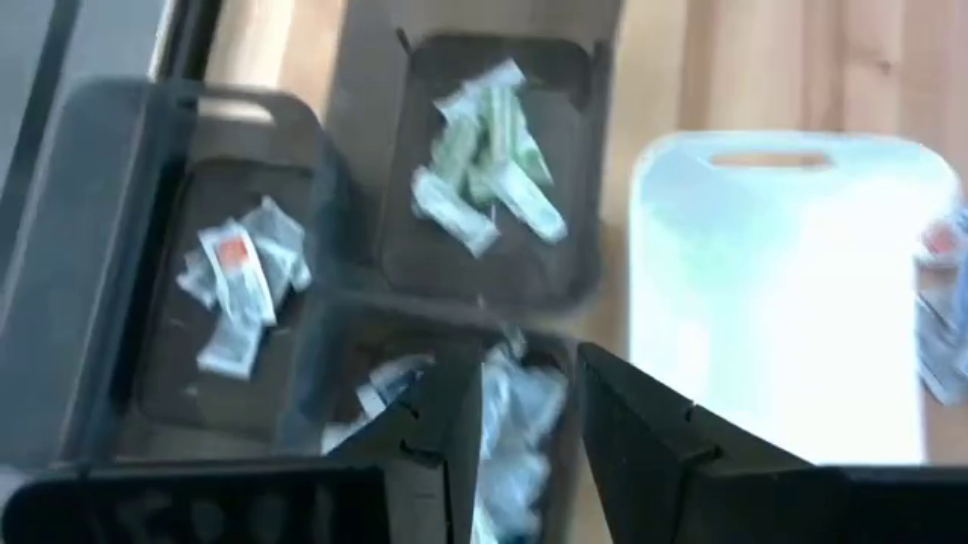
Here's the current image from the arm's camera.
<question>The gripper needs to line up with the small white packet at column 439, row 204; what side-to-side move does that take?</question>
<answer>4.0 centimetres left or so.</answer>
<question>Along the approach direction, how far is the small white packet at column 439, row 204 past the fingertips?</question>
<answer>The small white packet at column 439, row 204 is 19.3 centimetres ahead.</answer>
